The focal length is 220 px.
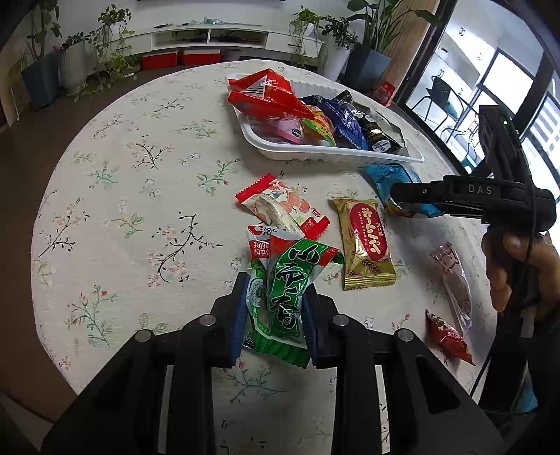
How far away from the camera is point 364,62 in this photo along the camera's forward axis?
156.4 cm

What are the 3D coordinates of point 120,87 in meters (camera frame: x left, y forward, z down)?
(1.198, 1.115, -1.075)

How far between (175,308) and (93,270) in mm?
73

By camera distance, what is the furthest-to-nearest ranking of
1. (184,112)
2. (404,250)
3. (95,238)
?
(184,112) > (404,250) > (95,238)

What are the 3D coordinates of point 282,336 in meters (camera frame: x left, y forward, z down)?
(-0.005, 0.098, 0.056)

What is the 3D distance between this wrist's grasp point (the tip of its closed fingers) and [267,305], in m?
0.025

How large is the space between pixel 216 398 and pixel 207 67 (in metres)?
0.508

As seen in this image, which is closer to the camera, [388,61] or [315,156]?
[315,156]

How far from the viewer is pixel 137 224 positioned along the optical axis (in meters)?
0.144

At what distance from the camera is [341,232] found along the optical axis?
0.184 m

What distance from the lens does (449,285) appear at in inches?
6.79

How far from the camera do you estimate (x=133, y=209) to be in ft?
0.490

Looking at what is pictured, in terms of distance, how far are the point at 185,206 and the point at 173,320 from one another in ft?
0.291

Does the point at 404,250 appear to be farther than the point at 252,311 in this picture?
Yes

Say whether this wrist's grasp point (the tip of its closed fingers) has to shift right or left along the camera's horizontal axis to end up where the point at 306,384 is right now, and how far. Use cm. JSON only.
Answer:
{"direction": "right", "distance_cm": 2.1}

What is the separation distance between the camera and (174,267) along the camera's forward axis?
0.444ft

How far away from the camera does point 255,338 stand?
102 mm

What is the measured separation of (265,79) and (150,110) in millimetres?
169

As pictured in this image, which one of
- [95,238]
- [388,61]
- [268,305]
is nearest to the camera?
[268,305]

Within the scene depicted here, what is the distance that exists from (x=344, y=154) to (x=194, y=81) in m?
0.290

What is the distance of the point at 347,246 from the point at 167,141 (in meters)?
0.205

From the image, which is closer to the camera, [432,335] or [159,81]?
[432,335]

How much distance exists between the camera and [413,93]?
1.952 meters

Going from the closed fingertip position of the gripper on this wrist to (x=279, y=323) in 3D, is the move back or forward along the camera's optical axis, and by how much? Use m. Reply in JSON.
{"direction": "back", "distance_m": 0.031}

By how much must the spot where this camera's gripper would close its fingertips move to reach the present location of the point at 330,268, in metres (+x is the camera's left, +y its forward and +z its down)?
(-0.045, 0.032, -0.001)

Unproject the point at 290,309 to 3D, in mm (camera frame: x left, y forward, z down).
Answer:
(-8, 100, 42)

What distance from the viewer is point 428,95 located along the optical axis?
183.6 cm
